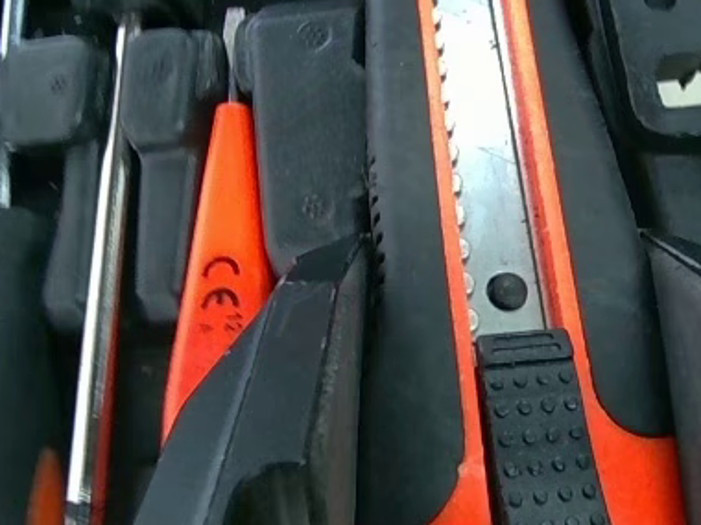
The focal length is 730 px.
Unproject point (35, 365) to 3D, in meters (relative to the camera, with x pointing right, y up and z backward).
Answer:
(-0.047, -0.016, -0.118)

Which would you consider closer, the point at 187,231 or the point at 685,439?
the point at 685,439

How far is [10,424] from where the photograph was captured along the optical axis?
0.371ft

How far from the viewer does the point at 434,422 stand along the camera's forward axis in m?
0.090

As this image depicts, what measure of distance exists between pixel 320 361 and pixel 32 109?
0.079 m

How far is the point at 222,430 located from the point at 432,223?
4.7 centimetres

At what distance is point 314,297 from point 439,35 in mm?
53

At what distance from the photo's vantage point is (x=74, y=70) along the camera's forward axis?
4.88 inches

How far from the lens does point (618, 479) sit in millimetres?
85

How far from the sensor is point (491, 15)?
115 mm

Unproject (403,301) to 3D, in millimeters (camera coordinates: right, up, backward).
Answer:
(7, -5, -98)

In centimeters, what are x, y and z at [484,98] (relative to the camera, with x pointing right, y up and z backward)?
(2.1, 2.6, -11.1)

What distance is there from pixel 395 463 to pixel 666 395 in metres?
0.035

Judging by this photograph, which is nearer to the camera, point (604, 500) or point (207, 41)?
point (604, 500)

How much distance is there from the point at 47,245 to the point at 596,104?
0.091 meters

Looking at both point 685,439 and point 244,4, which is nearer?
point 685,439

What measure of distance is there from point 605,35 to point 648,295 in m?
0.039

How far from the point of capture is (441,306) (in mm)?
97

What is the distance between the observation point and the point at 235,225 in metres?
0.111

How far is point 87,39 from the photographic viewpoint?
0.128m

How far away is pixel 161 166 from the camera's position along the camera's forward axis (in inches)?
4.71
